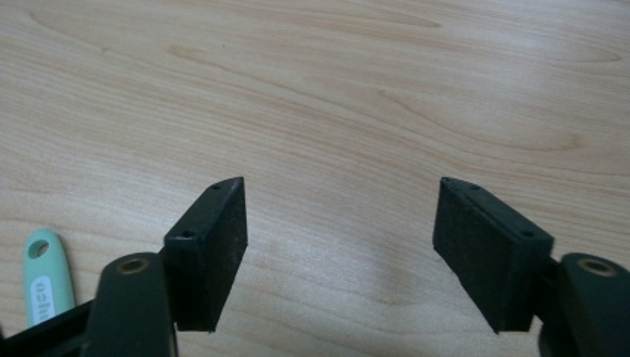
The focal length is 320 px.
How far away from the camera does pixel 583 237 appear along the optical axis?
0.14m

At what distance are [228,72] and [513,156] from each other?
0.15 metres

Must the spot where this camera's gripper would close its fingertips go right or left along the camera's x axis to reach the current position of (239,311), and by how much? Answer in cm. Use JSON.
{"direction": "left", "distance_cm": 3.7}

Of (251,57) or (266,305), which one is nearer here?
(266,305)

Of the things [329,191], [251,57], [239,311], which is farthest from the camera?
[251,57]

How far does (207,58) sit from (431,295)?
6.21 inches

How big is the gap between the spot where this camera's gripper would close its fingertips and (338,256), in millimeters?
31

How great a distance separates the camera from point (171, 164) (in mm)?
147

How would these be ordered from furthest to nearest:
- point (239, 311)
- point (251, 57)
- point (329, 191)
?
1. point (251, 57)
2. point (329, 191)
3. point (239, 311)

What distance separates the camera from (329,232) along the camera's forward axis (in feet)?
0.44

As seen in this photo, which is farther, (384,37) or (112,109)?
(384,37)

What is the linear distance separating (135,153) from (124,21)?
3.57 inches

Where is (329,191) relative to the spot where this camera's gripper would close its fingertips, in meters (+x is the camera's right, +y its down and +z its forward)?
(-0.002, -0.001, 0.030)

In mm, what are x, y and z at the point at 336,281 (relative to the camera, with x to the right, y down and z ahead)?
(9, 41, 127)

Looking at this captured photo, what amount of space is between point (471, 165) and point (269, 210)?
0.09 metres

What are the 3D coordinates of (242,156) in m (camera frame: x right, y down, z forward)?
(-0.033, -0.010, 0.149)

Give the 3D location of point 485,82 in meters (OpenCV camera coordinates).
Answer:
(0.089, -0.050, 0.168)

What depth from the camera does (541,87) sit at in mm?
168

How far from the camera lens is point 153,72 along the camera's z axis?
0.553ft

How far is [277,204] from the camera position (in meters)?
0.14

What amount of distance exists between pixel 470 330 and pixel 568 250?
55 mm

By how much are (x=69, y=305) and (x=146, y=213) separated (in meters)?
0.04

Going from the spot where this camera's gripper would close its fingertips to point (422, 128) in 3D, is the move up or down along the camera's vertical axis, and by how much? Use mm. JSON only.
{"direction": "up", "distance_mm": 30}

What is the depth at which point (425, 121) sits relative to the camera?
0.16m

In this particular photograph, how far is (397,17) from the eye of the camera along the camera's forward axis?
188 mm

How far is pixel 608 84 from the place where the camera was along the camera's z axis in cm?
16.9

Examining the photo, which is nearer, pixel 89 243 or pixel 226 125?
pixel 89 243
